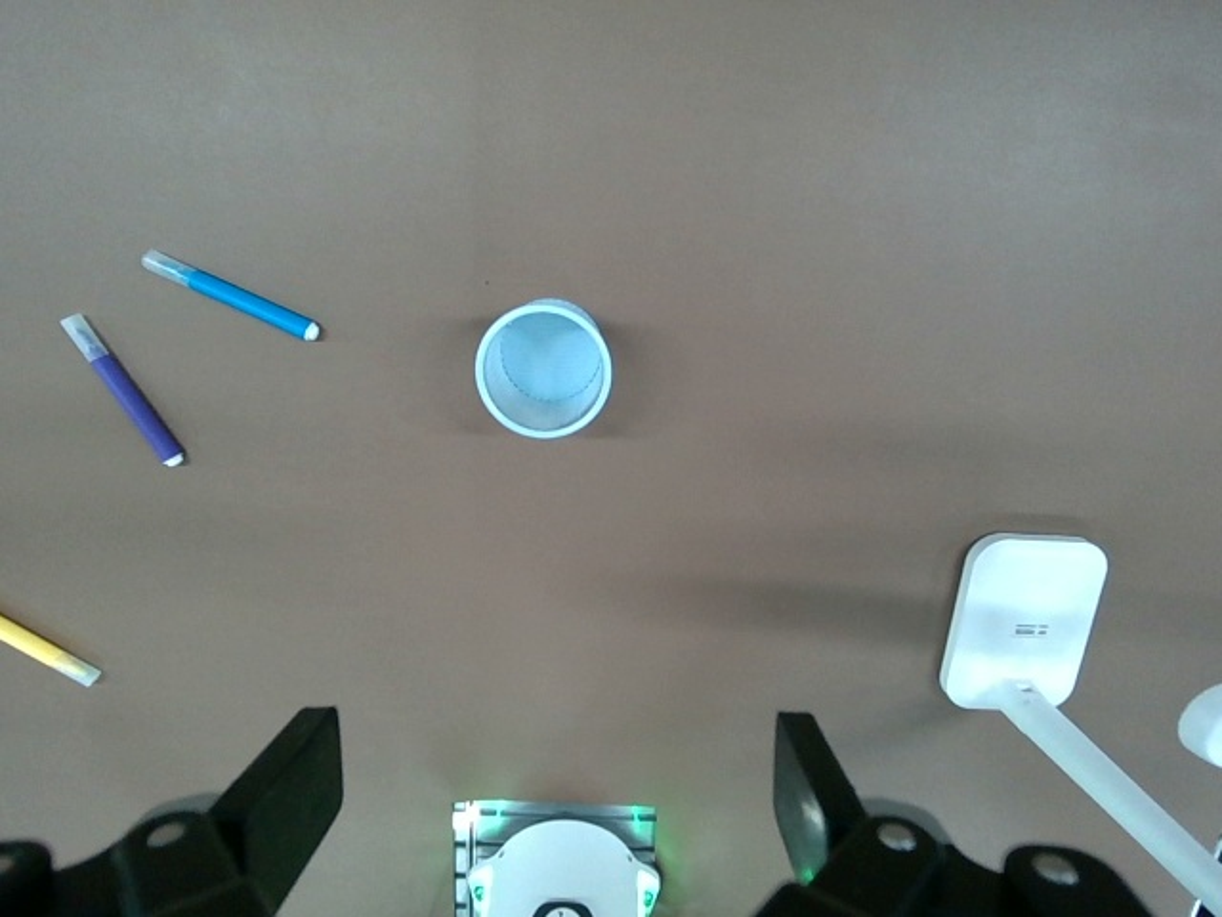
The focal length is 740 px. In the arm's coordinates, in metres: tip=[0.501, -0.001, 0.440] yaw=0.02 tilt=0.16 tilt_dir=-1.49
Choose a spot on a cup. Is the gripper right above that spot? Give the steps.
Cup: at (541, 358)
Going straight down, the gripper lands at: (589, 412)
Offset right in the image ≈ -0.037 m
Offset up in the image ≈ 0.026 m
Image right, in the arm's axes = (cos(yaw), sin(yaw)) = (cos(0.02), sin(0.02)) = (1.000, 0.020)
Image up, in the arm's axes = (-sin(yaw), cos(yaw)) = (-0.020, 1.000)
Move = offset right × image right + offset up × image up = -0.037 × (1.000, 0.020) + 0.026 × (-0.020, 1.000) = (-0.038, 0.025) m
Goal = tip + move = (0.501, -0.001) + (-0.038, 0.025) = (0.463, 0.024) m
Distance to move = √((-0.038)² + 0.025²) = 0.045 m
Lined up (within 0.02 m)? 0.045 ≥ 0.02, so no
